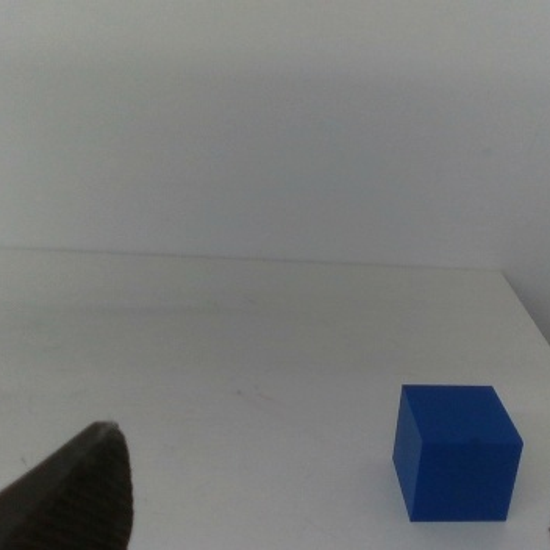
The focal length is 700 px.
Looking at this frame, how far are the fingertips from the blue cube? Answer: 23.1 centimetres.
